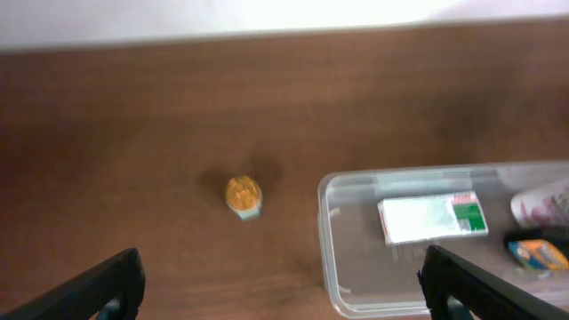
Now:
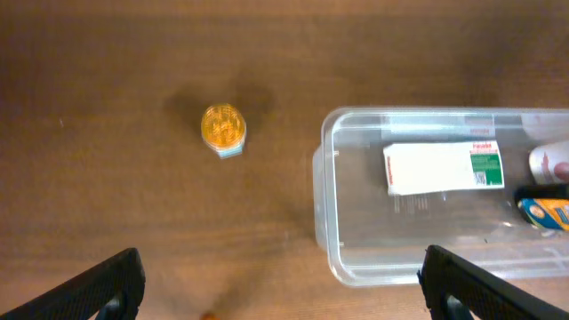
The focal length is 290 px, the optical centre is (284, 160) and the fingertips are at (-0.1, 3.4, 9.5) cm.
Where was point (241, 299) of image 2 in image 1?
out of view
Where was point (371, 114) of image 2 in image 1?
[356, 177]
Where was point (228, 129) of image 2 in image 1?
[246, 196]
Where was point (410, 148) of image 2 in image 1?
[398, 202]
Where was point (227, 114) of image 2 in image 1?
[245, 184]
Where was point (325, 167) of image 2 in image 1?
[323, 222]
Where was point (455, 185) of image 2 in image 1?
[443, 232]
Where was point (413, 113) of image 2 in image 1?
[397, 173]
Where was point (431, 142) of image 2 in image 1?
[416, 196]
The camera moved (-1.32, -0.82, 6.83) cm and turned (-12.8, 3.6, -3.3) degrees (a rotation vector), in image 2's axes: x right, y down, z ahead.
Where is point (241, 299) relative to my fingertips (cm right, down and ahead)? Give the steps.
Same point in image 1: out of view, so can't triangulate
Depth ≈ 28.7 cm
Right of the camera ≈ -4.3 cm
Down from the camera ≈ 13.9 cm
Offset = (right, down, depth) - fingertips = (-4.3, 13.9, 28.7) - (-0.1, 3.4, 9.5) = (-4.2, 10.5, 19.2) cm
Would closing now pinch that exact spot? no
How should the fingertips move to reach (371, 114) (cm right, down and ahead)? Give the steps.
Same point in image 1: (356, 177)
Lens distortion: small
With the camera's turn undone = (356, 177) rotated by (12.8, -3.6, 3.3) degrees = (338, 116)
Shift in x = 338 - 371 = -33 px
Pixels from centre = 338 - 284 = 54 px
Depth = (focal length * move right - pixels from centre * move ahead) / shift = (290 * (-1.32) - 54 * 6.83) / (-33) = (-382.8 - 368.82) / (-33) = -751.62 / (-33) = 22.8 cm
Right of the camera = (x - centre x) * depth / focal length = (371 - 284) * 22.8 / 290 = 6.8 cm
Down from the camera = (y - centre y) * depth / focal length = (114 - 160) * 22.8 / 290 = -3.6 cm
Offset = (right, down, depth) - fingertips = (6.8, -3.6, 22.8) - (-0.1, 3.4, 9.5) = (6.9, -7.0, 13.3) cm
Would closing now pinch that exact spot? no
